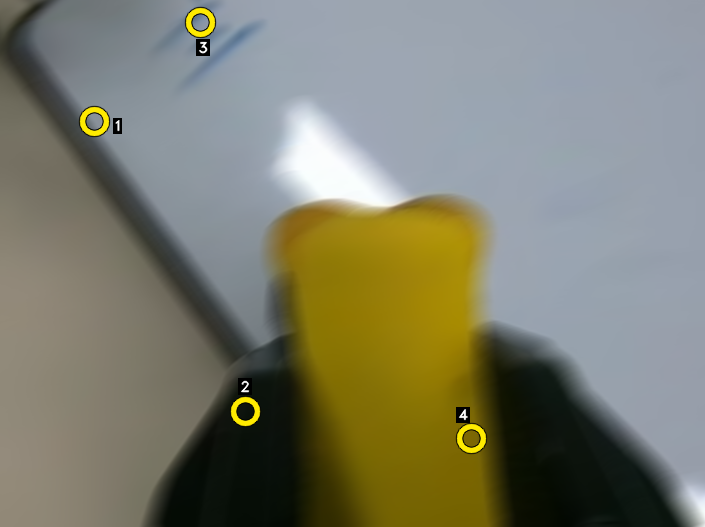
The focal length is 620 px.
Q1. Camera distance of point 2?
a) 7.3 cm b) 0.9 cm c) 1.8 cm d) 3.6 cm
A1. a

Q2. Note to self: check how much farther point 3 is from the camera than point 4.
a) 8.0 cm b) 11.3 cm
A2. b

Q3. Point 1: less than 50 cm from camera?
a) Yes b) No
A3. a

